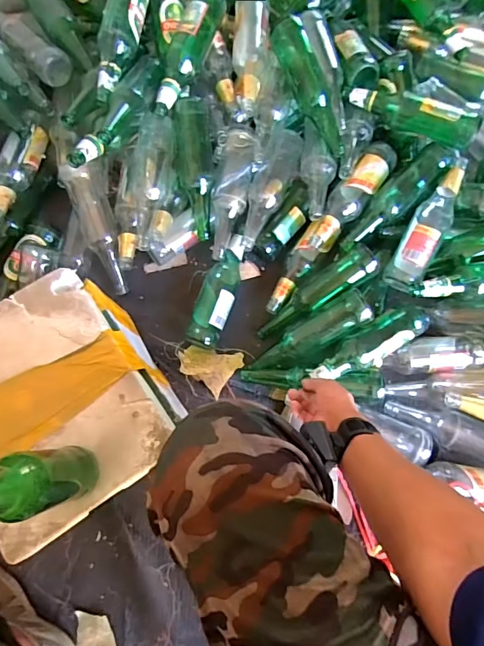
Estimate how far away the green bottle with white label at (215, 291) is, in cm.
87.0
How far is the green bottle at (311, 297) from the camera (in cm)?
84.5
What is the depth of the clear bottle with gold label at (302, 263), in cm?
86.0
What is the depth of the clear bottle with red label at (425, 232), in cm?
82.0
